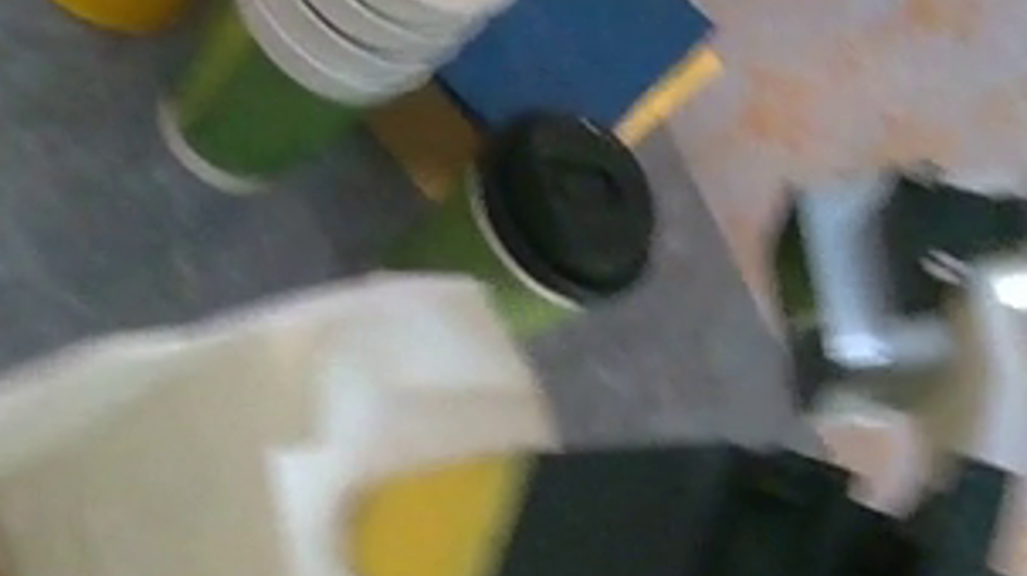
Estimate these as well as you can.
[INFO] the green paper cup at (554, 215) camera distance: 525 mm
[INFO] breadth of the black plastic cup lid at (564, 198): 83 mm
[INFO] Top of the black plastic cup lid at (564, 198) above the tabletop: 124 mm
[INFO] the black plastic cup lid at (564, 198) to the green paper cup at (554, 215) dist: 12 mm
